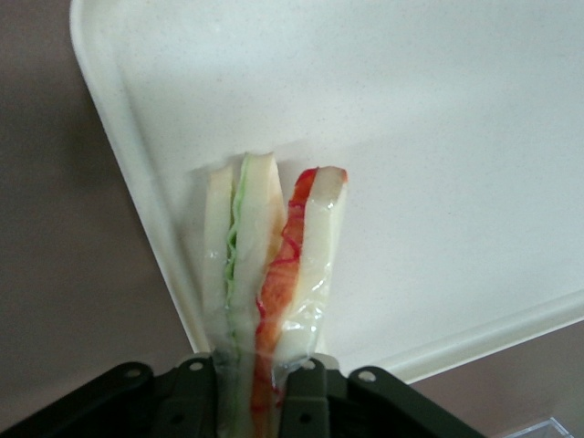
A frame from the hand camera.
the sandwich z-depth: 12.5 cm
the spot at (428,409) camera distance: 9.5 cm
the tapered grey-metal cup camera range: Tapered grey-metal cup not found
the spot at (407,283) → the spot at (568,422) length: 31.3 cm
